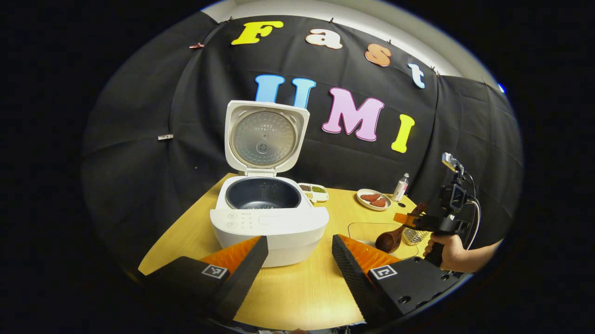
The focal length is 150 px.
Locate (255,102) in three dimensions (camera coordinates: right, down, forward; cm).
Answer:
(-11.6, -21.3, 35.7)

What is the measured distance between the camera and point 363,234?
450 millimetres

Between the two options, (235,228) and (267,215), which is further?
(267,215)

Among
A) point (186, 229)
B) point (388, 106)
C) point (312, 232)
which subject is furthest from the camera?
point (388, 106)

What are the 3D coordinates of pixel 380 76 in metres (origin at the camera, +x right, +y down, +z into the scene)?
(0.549, -0.712, 0.680)

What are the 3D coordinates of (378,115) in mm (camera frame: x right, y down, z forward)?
(503, -389, 766)

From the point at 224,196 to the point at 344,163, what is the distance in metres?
0.706

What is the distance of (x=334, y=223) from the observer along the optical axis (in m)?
0.509

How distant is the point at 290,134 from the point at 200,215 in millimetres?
438

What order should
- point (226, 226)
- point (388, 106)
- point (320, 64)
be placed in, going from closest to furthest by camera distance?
point (226, 226), point (320, 64), point (388, 106)

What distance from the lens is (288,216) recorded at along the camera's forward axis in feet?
0.823

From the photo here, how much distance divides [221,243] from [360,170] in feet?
2.823

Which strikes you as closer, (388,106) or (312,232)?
(312,232)

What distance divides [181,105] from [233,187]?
2.407 feet

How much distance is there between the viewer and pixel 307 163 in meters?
0.846

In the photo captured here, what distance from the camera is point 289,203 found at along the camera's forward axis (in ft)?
1.474

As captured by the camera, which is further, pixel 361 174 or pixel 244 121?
pixel 361 174

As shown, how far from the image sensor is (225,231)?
0.195 m

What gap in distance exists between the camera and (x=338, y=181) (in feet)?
2.927

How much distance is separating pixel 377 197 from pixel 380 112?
59.2 centimetres

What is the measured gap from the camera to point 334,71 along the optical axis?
0.670 meters

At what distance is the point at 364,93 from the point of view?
2.369 feet

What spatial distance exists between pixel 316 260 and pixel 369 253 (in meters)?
0.304
